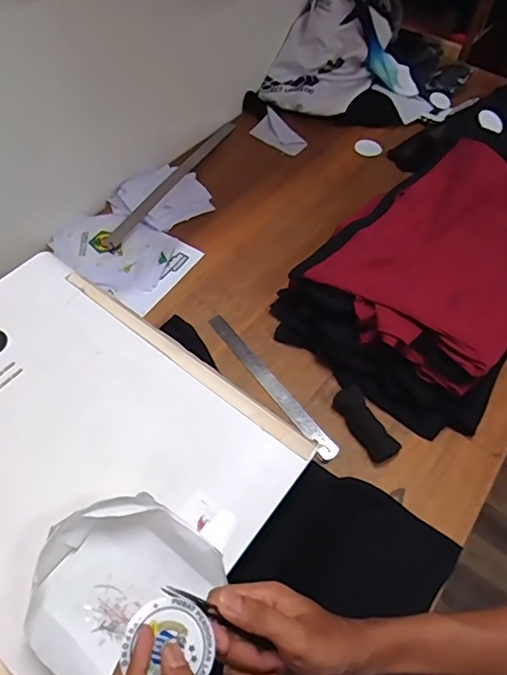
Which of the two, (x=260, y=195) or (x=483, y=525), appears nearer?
(x=260, y=195)

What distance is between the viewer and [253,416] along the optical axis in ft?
2.11

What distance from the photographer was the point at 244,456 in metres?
0.62

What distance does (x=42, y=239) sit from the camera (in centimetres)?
100.8

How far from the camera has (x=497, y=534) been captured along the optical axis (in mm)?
1536

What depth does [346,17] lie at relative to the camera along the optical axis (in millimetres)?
1222

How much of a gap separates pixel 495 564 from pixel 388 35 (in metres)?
1.47

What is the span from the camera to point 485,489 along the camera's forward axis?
78.4cm

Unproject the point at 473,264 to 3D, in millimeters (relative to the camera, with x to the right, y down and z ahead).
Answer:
(458, -151, 1054)

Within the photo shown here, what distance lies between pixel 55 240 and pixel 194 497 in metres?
0.66

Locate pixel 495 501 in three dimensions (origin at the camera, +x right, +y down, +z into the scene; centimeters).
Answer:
(76.6, 52.0, 160.3)

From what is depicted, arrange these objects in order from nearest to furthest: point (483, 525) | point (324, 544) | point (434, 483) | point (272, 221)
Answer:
point (324, 544) → point (434, 483) → point (272, 221) → point (483, 525)

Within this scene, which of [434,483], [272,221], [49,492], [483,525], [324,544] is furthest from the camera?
[483,525]

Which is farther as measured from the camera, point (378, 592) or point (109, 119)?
point (109, 119)

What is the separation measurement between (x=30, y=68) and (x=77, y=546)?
38.67 inches

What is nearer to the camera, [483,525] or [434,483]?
[434,483]

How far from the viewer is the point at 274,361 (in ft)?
2.89

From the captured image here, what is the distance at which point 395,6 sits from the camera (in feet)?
4.29

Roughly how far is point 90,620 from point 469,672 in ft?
1.14

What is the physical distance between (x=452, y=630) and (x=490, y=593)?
1.24 metres

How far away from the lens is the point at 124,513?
519 millimetres

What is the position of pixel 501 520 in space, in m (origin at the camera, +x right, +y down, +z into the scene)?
(0.767, 0.565, 1.567)

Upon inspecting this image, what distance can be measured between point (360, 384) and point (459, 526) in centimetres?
25.9
